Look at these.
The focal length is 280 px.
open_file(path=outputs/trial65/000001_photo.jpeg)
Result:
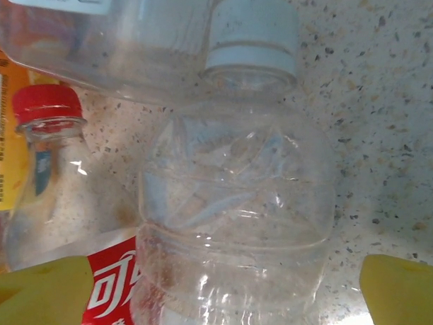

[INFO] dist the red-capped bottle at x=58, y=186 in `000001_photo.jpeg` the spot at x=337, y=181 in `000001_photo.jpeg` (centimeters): 17.7
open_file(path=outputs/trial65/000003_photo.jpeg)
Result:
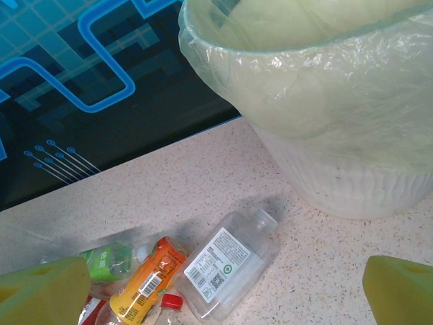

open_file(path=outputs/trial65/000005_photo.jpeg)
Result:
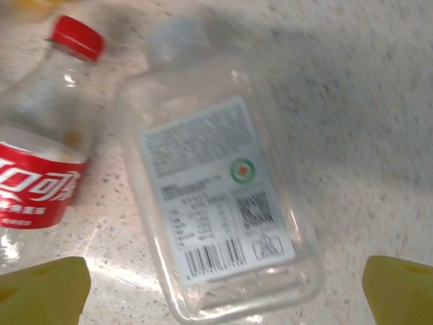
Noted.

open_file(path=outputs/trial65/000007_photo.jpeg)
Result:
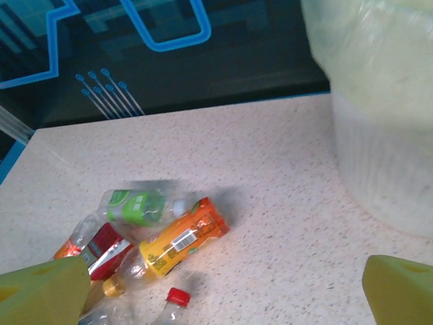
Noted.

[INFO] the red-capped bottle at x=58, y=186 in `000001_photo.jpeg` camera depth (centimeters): 19.1
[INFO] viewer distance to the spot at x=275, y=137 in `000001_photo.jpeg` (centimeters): 11.9
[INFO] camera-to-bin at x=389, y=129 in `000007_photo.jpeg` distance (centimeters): 21.1
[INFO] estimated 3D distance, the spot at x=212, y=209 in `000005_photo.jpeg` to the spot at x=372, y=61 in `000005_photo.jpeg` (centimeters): 14.0
